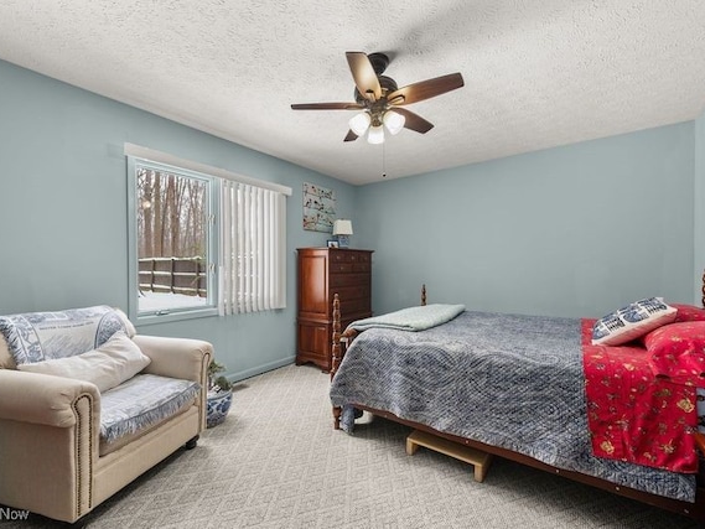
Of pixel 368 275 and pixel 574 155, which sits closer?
pixel 574 155

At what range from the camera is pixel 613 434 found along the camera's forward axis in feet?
4.99

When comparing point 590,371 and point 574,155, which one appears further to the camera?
point 574,155

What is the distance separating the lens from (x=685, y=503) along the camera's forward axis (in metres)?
1.39

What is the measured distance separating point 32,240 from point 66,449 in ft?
4.88

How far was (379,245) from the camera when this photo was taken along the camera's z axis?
5.06 m

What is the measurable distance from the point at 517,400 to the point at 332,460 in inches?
47.0

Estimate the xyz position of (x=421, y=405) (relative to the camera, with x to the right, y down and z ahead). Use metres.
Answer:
(0.43, 0.88, 2.08)

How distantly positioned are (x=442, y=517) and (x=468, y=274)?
302 centimetres

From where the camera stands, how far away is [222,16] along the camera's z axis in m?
1.73

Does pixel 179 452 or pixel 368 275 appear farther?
pixel 368 275

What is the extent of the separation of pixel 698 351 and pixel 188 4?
2.81 m

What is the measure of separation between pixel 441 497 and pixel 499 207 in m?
3.20

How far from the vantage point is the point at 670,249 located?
311cm

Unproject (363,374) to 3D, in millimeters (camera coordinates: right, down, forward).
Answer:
(82, 773, 2361)

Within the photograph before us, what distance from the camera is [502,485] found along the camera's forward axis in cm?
190

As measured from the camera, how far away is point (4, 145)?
214 cm

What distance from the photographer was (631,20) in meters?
1.70

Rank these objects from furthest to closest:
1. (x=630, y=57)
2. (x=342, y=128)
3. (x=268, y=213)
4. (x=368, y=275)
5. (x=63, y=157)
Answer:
(x=368, y=275) > (x=268, y=213) > (x=342, y=128) > (x=63, y=157) > (x=630, y=57)

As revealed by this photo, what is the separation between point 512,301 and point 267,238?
297 centimetres

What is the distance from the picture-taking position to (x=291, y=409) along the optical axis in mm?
2899

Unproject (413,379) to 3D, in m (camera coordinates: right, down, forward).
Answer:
(0.39, 0.73, 2.12)

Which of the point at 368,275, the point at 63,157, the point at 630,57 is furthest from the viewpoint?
the point at 368,275
